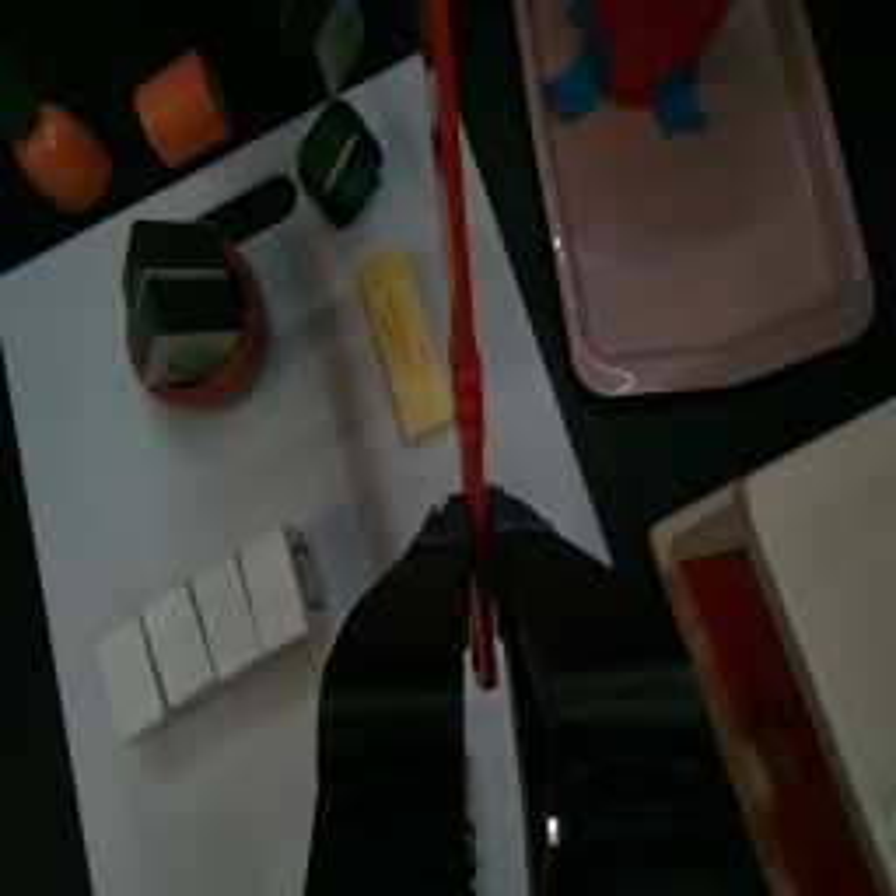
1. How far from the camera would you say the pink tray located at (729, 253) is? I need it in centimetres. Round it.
28 cm
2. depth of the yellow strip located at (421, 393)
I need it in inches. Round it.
11 in
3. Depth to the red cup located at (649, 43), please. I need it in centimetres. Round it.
26 cm
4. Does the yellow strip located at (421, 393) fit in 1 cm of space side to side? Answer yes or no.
no
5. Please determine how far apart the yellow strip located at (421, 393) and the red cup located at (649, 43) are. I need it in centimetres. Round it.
16 cm
